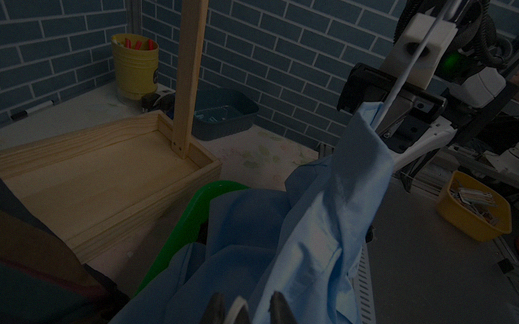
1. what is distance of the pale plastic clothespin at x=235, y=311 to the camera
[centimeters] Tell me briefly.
Roughly 7.6 cm.
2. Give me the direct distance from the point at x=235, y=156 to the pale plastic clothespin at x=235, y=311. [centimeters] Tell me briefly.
They're about 55.7 cm apart.
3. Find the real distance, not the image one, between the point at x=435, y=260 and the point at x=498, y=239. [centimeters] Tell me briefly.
About 36.1 cm.
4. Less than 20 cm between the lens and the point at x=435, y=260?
no
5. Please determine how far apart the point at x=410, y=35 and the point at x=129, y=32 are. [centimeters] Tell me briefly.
Estimated: 84.9 cm.
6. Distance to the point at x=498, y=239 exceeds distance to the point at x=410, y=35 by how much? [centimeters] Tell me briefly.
Around 52.6 cm deeper.
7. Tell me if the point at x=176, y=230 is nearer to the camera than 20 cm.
no
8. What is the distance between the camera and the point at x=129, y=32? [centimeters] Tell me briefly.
Roughly 75.8 cm from the viewpoint.
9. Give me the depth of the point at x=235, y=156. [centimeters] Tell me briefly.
It's about 62.7 cm away.
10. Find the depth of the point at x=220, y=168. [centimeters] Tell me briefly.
51.7 cm from the camera.
